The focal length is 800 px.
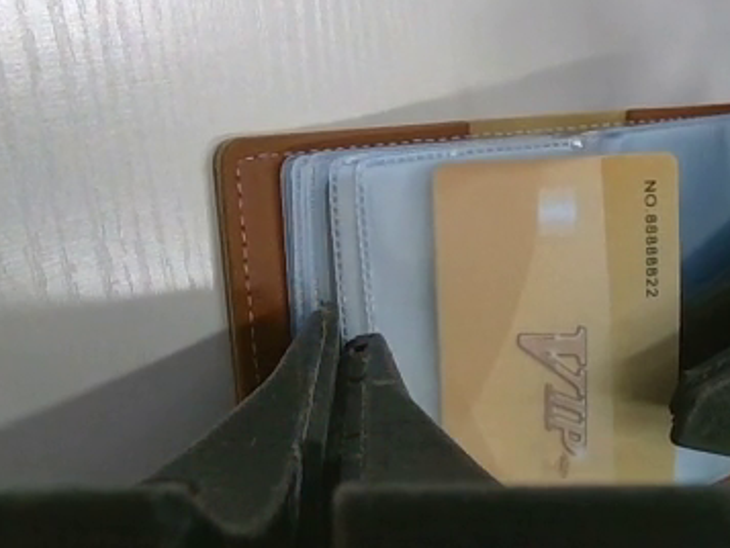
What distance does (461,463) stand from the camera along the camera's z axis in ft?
0.28

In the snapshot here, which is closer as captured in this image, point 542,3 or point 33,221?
point 33,221

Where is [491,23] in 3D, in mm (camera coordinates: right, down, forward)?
(31, -61, 193)

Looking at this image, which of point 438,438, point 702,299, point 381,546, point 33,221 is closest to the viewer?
point 381,546

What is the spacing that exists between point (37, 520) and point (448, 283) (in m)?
0.13

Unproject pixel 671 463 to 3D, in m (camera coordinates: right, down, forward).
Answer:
(0.064, 0.039, 0.165)

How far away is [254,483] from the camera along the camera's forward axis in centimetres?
8.1

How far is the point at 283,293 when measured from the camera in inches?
5.85

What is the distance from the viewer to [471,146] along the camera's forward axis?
0.16m

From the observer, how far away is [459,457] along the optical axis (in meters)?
0.09

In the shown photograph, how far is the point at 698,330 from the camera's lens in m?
0.17

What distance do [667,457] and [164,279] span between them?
10.8 cm

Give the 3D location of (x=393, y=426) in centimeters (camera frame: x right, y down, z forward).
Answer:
(0.4, 1.8, 9.7)

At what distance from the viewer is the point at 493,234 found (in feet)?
0.52

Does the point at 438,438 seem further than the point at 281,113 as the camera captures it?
No

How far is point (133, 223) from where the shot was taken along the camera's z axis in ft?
0.43

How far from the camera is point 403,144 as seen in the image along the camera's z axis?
171 millimetres

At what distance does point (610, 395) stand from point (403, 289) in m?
0.05

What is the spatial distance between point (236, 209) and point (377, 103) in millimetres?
44

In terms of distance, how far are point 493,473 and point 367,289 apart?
0.05 meters

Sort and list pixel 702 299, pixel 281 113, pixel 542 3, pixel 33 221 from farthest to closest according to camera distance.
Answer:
1. pixel 542 3
2. pixel 702 299
3. pixel 281 113
4. pixel 33 221

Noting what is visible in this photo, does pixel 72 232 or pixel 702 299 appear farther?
pixel 702 299
